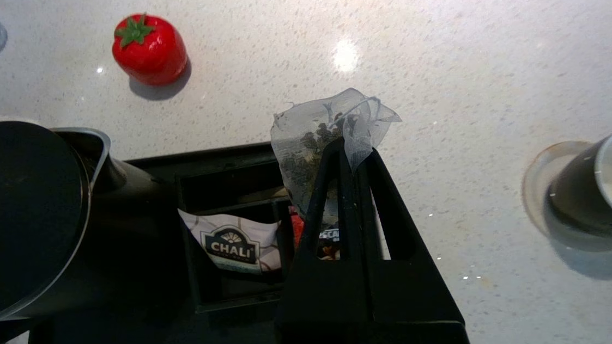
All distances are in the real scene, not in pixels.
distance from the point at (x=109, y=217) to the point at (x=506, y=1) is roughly 45.3cm
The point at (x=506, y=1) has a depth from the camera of 39.4cm.
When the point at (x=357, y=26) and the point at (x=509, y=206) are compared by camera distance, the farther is the point at (x=357, y=26).
